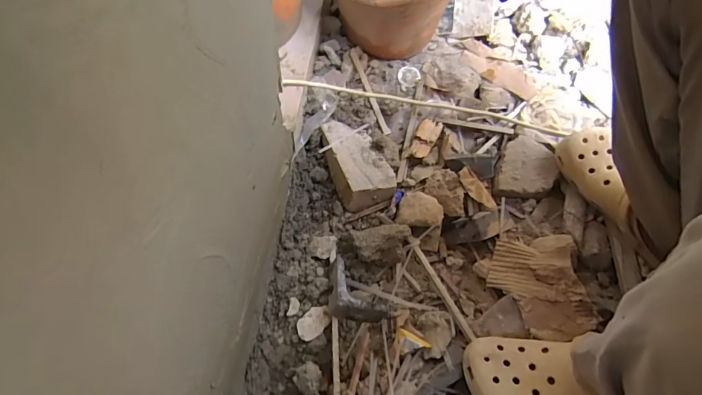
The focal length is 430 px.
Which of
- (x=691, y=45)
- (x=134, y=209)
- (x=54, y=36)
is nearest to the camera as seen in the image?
(x=54, y=36)

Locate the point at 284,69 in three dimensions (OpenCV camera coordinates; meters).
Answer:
(-0.101, -0.195, 0.648)

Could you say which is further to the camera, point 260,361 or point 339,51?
point 339,51

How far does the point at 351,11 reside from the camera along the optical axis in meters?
0.65

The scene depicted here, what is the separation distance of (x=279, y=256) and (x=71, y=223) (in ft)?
1.47

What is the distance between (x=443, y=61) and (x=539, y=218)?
1.032 feet

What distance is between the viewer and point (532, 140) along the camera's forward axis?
0.65 metres

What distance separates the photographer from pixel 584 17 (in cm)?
76.0

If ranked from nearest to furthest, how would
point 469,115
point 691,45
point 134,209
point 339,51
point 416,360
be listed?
point 134,209, point 691,45, point 416,360, point 469,115, point 339,51

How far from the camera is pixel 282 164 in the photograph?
58.1 centimetres

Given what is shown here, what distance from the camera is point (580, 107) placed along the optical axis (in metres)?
0.68

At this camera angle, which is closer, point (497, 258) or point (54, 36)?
point (54, 36)

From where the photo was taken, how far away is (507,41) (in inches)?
29.61

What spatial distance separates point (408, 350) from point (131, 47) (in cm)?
45.4

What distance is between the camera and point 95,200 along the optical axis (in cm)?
18.1

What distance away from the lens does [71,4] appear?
0.498 feet

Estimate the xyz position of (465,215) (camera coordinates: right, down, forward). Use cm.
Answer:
(16.9, 2.7, 62.8)

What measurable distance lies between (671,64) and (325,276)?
1.462 feet

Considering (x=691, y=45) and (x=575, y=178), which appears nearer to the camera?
(x=691, y=45)

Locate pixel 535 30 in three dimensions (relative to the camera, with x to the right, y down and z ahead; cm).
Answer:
(32.9, -29.9, 76.4)

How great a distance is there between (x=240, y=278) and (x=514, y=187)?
0.41 metres

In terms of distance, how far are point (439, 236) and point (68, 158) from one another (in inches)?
20.69

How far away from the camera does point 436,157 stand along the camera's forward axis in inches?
26.06
